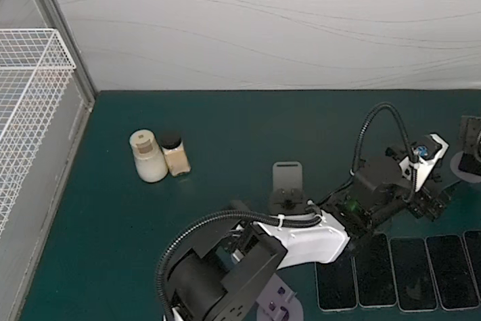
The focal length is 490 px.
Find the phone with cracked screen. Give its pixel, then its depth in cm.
(448, 257), 94.6 cm
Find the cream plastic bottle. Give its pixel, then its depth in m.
(151, 166), 1.051 m
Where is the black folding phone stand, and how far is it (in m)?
(370, 179), 0.721 m
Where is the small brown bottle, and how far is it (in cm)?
(173, 147), 101.3 cm
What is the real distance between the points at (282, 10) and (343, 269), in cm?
57.4
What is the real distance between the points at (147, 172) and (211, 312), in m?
0.591
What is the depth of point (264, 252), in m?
0.541
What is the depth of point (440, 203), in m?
0.821
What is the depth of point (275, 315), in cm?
82.1
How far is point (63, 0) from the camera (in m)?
1.060
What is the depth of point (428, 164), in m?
0.774
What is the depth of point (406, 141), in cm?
76.1
